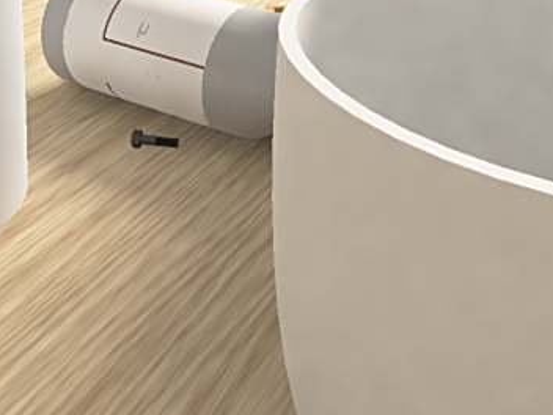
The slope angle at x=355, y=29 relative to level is 89 degrees.
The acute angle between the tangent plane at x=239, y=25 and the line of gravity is 65 degrees.
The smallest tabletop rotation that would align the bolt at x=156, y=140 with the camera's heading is 86 degrees.
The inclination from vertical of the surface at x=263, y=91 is 9 degrees.
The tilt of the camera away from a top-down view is 57 degrees.
